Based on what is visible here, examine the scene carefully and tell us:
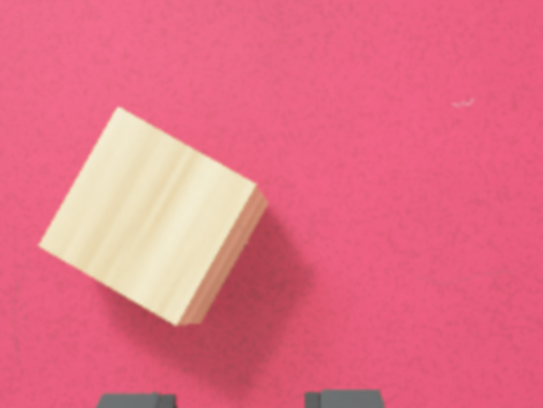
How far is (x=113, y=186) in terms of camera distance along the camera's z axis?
0.774 ft

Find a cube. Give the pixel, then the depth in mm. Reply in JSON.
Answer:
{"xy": [155, 219], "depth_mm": 234}

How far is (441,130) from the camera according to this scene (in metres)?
0.27

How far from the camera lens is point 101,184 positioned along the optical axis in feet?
0.78

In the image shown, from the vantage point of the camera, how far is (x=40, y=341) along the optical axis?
0.894ft

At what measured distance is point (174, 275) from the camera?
23.2 cm

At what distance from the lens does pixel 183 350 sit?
0.27 metres

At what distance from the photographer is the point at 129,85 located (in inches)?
10.99

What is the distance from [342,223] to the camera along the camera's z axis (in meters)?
0.27
